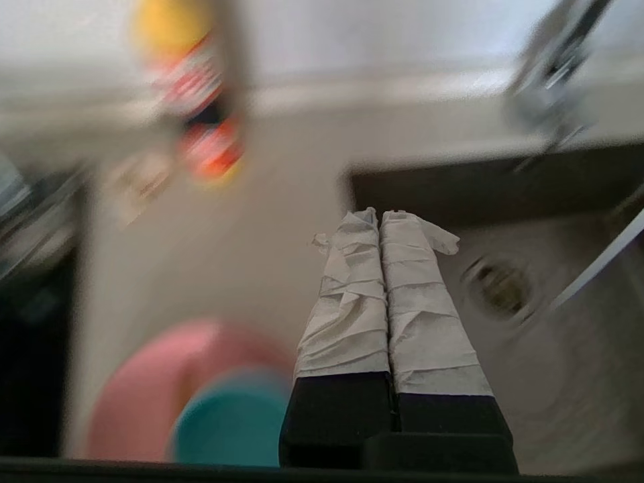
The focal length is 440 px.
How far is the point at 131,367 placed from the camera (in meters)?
0.40

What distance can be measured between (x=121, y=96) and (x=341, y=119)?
0.857 ft

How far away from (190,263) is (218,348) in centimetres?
10.2

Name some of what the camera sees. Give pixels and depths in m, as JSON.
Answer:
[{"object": "plate", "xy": [135, 396], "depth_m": 0.397}, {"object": "bowl", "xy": [231, 423], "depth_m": 0.386}]

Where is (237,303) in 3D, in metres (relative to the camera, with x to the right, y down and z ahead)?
(-0.087, 0.064, 0.451)

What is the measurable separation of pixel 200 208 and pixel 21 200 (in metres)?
0.19

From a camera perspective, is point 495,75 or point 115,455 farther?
point 495,75

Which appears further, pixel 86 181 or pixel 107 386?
pixel 86 181

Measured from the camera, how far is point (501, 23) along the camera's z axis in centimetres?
50.8

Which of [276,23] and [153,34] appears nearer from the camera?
[153,34]

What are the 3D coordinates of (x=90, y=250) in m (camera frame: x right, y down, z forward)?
(-0.250, 0.010, 0.473)

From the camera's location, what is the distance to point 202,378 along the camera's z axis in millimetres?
414

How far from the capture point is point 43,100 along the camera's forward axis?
1.637ft

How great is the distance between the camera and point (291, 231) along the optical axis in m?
0.49

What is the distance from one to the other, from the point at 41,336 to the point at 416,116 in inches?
19.31

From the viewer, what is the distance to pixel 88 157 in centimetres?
52.3

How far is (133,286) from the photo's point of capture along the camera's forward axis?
0.46 m

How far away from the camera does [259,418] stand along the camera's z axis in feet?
1.29
